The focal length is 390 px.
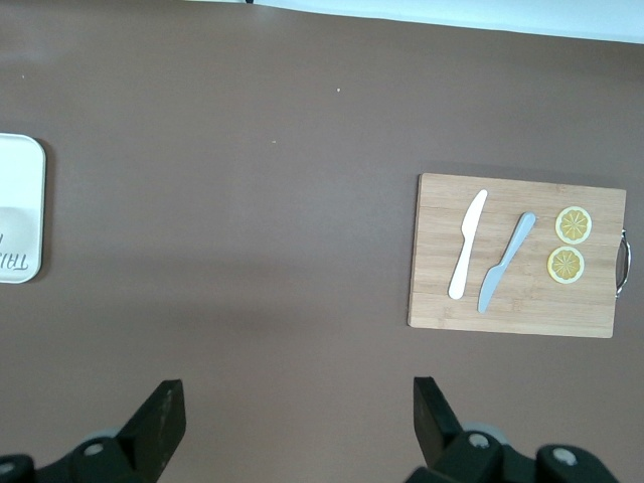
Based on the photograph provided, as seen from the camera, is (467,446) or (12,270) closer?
(467,446)

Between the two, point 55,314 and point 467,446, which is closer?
point 467,446

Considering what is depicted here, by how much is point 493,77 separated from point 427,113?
0.120 metres

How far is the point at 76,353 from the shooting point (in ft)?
1.943

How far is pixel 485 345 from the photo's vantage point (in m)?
0.618

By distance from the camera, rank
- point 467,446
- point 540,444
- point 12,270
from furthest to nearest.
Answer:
1. point 540,444
2. point 12,270
3. point 467,446

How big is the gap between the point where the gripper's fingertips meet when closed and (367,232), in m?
0.454

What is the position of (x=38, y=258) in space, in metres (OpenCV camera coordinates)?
(-0.431, 0.023, 0.582)

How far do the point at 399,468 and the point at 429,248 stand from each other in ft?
1.171

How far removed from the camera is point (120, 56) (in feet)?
1.902

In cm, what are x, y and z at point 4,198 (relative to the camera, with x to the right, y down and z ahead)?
(-47.8, -6.6, 57.6)

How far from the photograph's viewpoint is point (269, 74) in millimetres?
591

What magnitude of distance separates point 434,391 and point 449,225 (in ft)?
1.625

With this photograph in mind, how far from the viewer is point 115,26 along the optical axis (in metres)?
0.578

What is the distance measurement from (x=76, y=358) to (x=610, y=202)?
864 mm

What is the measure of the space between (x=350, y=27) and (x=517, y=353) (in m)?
0.576

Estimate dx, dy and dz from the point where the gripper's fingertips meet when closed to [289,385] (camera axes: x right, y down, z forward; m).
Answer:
(-0.044, 0.164, 0.444)

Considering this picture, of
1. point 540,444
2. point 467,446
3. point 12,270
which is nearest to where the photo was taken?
point 467,446

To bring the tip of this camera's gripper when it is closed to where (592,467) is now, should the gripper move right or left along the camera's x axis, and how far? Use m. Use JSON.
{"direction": "right", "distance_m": 0.074}

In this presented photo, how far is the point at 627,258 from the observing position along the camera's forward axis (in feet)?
2.031

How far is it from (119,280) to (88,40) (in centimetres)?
36.2

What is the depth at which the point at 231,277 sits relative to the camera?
0.598 metres

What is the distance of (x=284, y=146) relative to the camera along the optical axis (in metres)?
0.595

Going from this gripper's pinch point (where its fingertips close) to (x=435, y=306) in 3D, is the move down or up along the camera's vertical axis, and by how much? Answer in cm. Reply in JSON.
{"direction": "down", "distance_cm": 3.8}

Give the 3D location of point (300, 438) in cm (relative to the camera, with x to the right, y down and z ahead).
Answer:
(-3.8, 30.8, 61.2)

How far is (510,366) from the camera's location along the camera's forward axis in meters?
0.621
